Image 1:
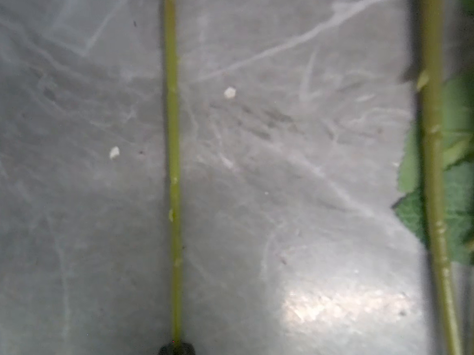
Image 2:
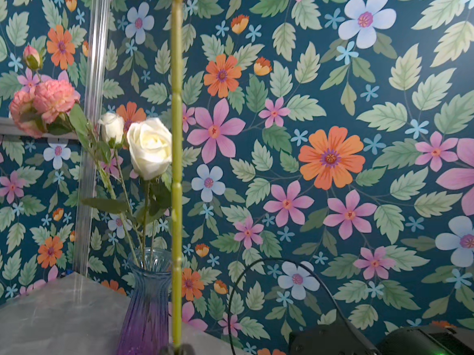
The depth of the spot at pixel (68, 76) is 653 mm.
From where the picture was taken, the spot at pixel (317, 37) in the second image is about 619 mm away.
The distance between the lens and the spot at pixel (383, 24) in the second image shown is 596 mm.
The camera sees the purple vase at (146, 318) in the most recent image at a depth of 448 mm.
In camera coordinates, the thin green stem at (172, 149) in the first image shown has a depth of 82 mm.
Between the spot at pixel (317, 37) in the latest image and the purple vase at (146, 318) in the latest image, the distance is 608 mm.
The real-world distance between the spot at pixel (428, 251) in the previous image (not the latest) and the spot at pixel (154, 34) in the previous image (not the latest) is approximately 100 mm.
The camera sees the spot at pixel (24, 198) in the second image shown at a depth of 578 mm.
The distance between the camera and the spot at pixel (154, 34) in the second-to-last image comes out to 79 mm.
